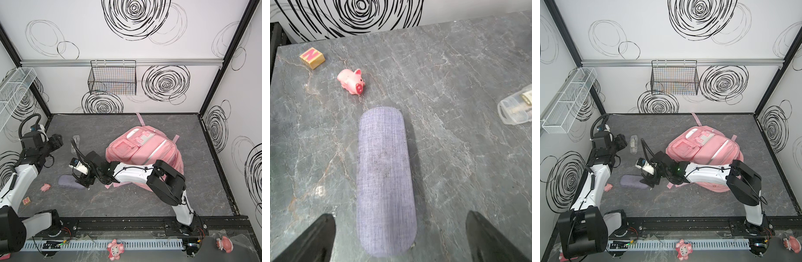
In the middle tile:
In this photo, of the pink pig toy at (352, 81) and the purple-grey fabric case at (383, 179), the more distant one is the pink pig toy.
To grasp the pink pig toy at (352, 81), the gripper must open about 0.03 m.
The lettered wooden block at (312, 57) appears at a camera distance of 0.29 m.
